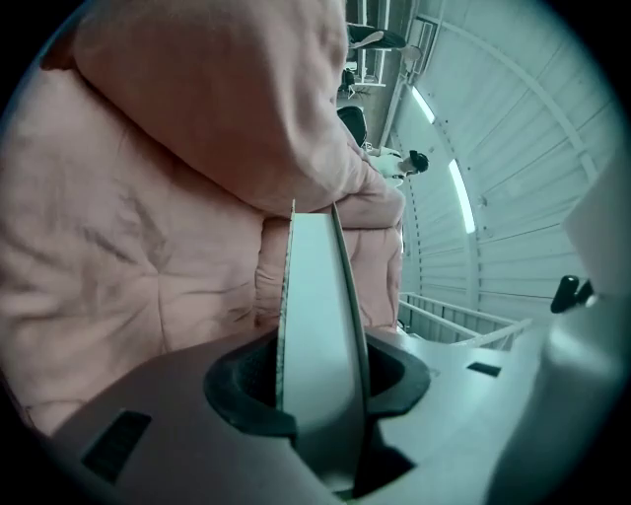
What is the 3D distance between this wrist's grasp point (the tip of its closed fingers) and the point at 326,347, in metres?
0.036

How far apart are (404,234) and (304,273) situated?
490.9 centimetres

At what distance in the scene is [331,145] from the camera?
0.151 meters

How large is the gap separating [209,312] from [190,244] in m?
0.114

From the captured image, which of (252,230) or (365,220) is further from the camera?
(365,220)

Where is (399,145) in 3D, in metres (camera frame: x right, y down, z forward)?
(2.649, -3.356, 3.744)

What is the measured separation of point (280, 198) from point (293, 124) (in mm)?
124

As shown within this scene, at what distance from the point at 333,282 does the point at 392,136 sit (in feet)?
20.016

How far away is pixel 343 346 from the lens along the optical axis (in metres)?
0.074

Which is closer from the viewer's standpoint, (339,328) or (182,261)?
(339,328)

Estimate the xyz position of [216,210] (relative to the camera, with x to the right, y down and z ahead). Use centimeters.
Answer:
(-12.4, -5.2, 16.3)

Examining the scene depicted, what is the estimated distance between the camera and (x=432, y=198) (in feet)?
9.482

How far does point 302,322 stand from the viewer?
0.273 feet

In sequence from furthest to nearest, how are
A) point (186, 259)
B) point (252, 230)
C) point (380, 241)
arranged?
point (380, 241) > point (252, 230) > point (186, 259)

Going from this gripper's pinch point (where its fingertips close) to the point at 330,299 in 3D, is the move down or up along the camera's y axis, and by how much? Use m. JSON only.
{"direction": "up", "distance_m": 0.023}

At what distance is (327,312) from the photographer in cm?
8.8

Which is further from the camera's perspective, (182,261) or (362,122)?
(362,122)

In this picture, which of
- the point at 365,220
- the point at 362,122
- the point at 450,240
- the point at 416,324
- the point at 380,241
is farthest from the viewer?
the point at 450,240

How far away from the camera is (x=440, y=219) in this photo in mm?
2687

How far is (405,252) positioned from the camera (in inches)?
166.64

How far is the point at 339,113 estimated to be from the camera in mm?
794

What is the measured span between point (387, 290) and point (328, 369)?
0.482 meters

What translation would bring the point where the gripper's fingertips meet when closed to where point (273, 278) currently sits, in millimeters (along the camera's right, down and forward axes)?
(-103, 8, 218)

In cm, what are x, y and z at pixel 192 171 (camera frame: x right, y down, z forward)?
(-12.1, -8.0, 11.2)

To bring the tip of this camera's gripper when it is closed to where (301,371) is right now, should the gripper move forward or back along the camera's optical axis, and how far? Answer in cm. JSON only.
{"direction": "back", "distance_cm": 4.5}

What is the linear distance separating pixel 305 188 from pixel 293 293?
15.4 centimetres

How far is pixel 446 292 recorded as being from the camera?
2.470 metres
